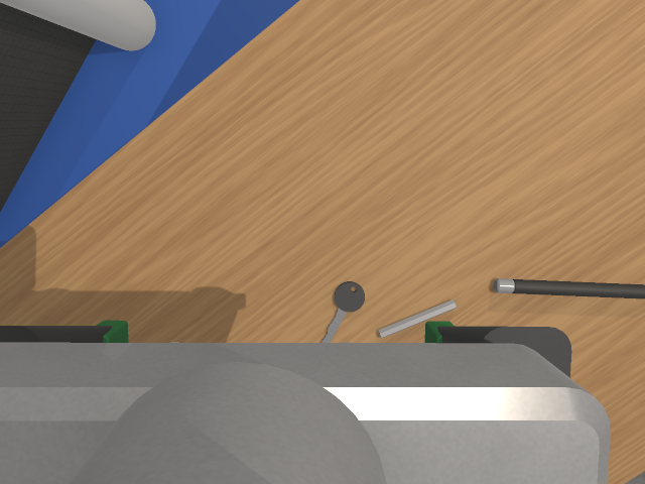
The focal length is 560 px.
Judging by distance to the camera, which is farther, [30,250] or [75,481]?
[30,250]

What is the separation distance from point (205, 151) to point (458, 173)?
154 mm

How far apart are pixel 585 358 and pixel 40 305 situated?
13.90 inches

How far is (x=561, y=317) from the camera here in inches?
14.12

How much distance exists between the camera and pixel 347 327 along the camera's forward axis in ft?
1.175

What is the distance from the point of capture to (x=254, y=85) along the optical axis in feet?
1.069

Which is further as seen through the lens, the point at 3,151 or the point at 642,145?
the point at 3,151

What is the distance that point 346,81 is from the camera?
1.070ft

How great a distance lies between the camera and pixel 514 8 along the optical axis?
31.9 cm

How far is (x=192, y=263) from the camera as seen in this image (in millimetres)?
348

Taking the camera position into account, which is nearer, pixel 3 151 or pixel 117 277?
pixel 117 277

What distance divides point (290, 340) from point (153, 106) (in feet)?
2.422

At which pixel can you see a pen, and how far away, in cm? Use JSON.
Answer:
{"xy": [569, 288], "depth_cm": 34.5}

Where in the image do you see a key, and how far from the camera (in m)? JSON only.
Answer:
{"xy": [345, 306], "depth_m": 0.352}

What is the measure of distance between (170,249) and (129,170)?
0.054 metres

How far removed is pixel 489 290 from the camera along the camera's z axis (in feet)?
1.162

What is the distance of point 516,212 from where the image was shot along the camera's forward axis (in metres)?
0.344

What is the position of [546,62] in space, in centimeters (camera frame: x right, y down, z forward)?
(13.1, -10.5, 32.5)

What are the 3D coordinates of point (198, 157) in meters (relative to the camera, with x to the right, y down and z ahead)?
(-0.075, -0.051, 0.334)
